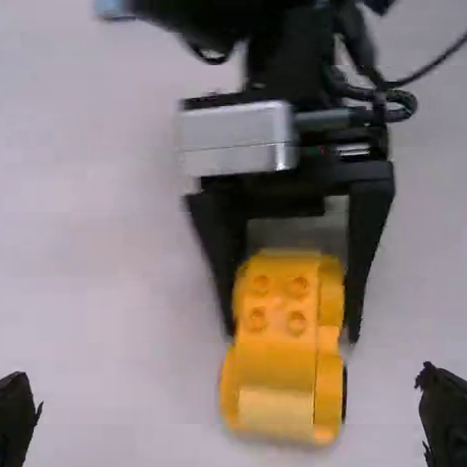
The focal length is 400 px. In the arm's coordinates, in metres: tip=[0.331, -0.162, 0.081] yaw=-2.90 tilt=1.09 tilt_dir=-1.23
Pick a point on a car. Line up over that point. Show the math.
Car: pixel (278, 357)
Going straight down, the gripper lands at: (278, 463)
Error right in the picture ≈ 0.008 m
Error up in the picture ≈ 0.036 m
Picture right, in the arm's axes = (cos(yaw), sin(yaw)) = (cos(-2.90), sin(-2.90)) = (-0.971, -0.239)
Picture up, in the arm's axes = (-sin(yaw), cos(yaw)) = (0.239, -0.971)
Move = error right × picture right + error up × picture up = 0.008 × (-0.971, -0.239) + 0.036 × (0.239, -0.971) = (0.001, -0.037) m
New position = tip + move = (0.331, -0.162) + (0.001, -0.037) = (0.332, -0.199) m
Distance to move = √(0.001² + (-0.037)²) = 0.037 m
Lined up already (within 0.02 m)? 0.037 ≥ 0.02, so no
